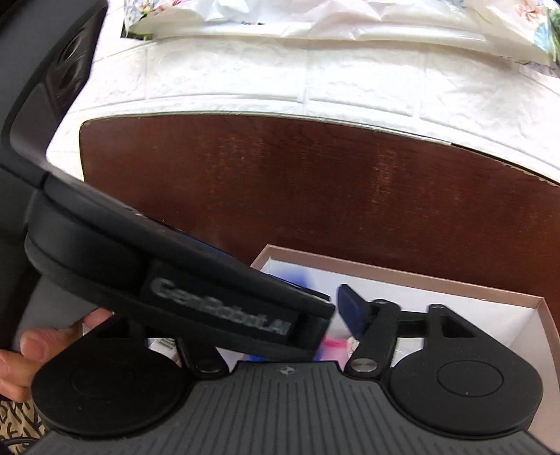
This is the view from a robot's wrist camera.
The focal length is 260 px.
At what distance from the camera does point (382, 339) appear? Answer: 0.069 m.
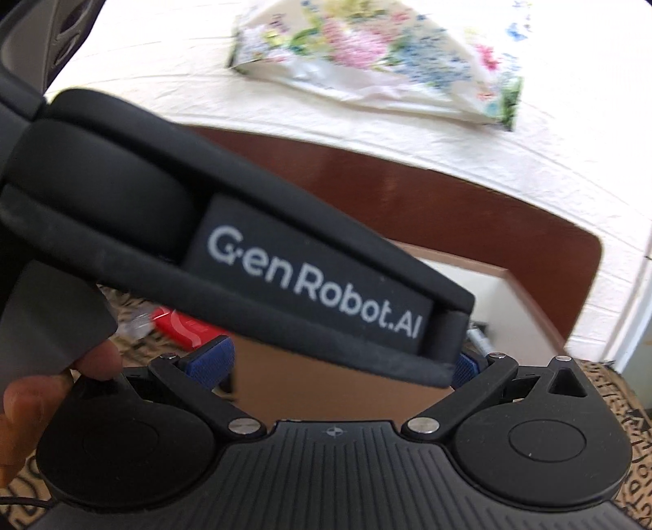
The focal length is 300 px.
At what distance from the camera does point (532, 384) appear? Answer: 0.073 m.
